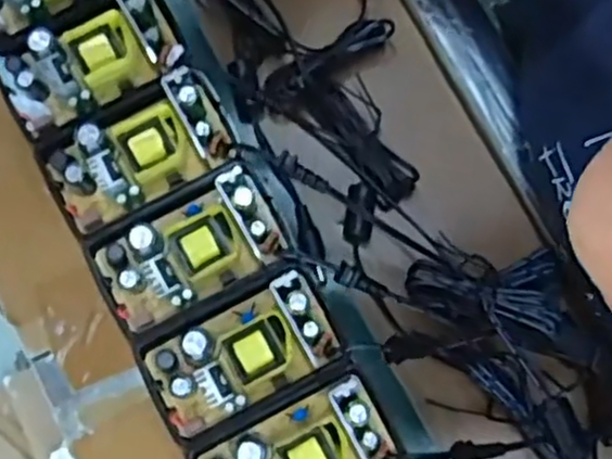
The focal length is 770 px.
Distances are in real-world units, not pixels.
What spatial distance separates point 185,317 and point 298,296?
0.053 metres

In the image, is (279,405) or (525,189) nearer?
(279,405)

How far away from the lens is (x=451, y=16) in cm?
39.4

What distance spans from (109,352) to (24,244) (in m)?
0.060

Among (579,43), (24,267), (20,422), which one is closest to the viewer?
(579,43)

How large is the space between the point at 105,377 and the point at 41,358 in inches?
1.12

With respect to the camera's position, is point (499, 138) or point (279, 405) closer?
point (279, 405)

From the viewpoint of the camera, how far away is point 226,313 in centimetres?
33.0

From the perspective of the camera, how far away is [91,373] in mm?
333

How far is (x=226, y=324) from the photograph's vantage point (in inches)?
13.02

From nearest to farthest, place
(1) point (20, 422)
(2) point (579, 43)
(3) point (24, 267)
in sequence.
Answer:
(2) point (579, 43)
(3) point (24, 267)
(1) point (20, 422)

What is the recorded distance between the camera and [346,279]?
0.321 m

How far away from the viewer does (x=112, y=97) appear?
34.5cm

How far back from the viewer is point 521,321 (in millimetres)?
336

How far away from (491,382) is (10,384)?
0.229 meters

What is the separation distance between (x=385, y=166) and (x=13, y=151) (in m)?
0.176

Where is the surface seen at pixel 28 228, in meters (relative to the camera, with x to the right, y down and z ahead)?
(-0.123, 0.000, 0.340)

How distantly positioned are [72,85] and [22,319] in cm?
10.4

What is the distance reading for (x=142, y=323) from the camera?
327mm

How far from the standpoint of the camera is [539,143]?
35.0cm

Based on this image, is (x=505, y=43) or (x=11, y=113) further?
(x=505, y=43)

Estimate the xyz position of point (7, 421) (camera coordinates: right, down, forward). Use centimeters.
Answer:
(-14.5, 9.3, 37.3)

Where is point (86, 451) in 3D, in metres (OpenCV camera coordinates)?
(-0.093, 0.094, 0.326)
